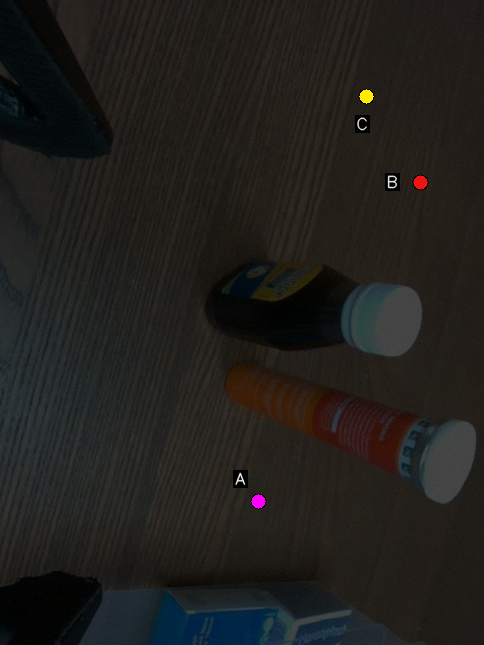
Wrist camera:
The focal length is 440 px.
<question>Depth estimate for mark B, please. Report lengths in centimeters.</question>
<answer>36.9 centimetres</answer>
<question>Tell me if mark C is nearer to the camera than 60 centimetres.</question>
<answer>Yes</answer>
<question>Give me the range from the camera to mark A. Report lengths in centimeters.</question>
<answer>30.2 centimetres</answer>
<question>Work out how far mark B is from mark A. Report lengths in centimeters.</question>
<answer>28.5 centimetres</answer>
